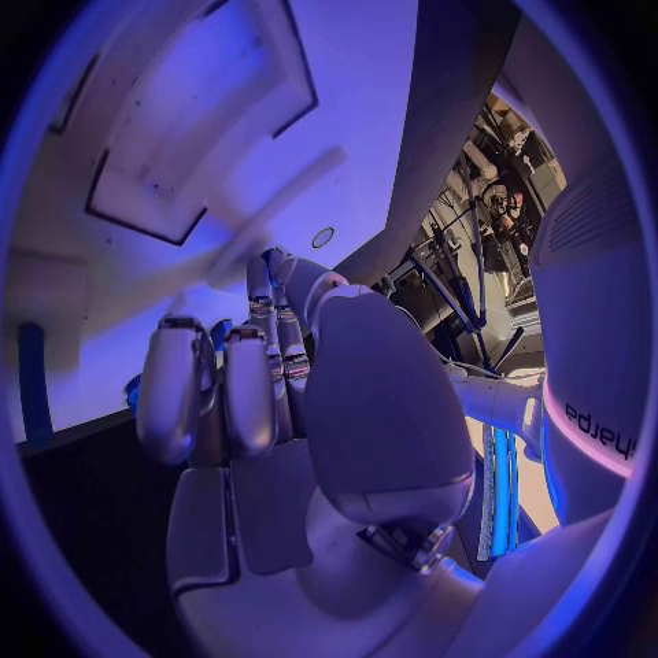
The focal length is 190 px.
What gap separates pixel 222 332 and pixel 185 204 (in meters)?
0.126

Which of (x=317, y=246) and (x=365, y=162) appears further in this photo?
(x=317, y=246)

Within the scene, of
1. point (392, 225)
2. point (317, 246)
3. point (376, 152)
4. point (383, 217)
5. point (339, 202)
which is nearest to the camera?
point (376, 152)

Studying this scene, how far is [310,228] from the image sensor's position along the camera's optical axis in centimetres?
13.1

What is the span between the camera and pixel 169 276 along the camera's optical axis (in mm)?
85

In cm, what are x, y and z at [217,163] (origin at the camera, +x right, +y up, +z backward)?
(-3.6, 4.5, -4.7)

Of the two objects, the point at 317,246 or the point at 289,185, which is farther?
the point at 317,246

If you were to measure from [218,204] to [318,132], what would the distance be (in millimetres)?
57

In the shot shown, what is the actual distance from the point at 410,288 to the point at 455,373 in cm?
119.2

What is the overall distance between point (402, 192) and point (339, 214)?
0.097m

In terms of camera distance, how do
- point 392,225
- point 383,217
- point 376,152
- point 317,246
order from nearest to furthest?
1. point 376,152
2. point 317,246
3. point 383,217
4. point 392,225

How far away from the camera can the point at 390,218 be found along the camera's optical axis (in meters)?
0.225

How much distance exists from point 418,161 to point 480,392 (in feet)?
1.450

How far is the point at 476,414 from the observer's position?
347 mm

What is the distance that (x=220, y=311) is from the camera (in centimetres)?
15.2

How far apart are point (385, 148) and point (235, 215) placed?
108 mm

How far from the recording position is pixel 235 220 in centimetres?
8.8

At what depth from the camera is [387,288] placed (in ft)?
4.207

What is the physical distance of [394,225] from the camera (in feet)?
0.839

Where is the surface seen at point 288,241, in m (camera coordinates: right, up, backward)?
(-0.026, 0.051, -0.128)

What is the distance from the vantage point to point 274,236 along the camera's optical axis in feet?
0.377

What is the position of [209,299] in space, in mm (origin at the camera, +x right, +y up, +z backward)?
(-90, 18, -129)

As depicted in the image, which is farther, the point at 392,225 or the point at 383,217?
the point at 392,225
